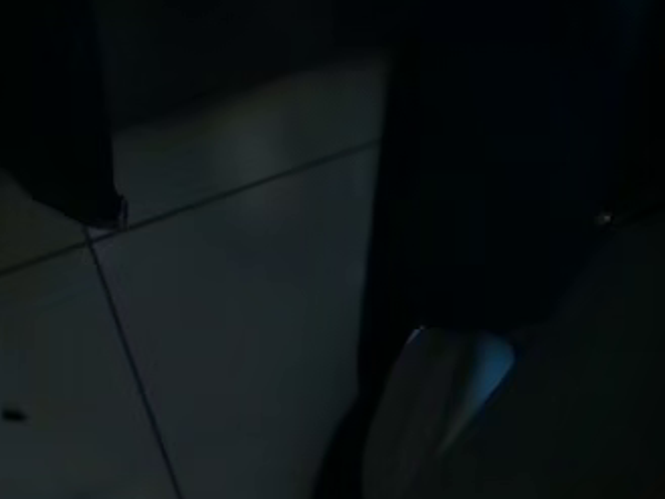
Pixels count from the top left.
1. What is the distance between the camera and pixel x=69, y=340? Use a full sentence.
Pixel x=69, y=340 has a depth from the camera of 67.0 centimeters.
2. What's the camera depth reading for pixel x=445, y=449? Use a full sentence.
Looking through the camera, pixel x=445, y=449 is about 29.0 centimeters away.
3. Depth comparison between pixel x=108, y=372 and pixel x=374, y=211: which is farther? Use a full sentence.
Of pixel x=108, y=372 and pixel x=374, y=211, the one farther from the camera is pixel x=374, y=211.
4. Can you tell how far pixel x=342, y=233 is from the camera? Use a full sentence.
The range from the camera to pixel x=342, y=233 is 76.2 centimeters.
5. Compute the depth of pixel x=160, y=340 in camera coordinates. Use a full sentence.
The photo places pixel x=160, y=340 at a depth of 68.7 centimeters.
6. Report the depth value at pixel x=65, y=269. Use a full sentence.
From the lens, pixel x=65, y=269 is about 69.3 centimeters away.
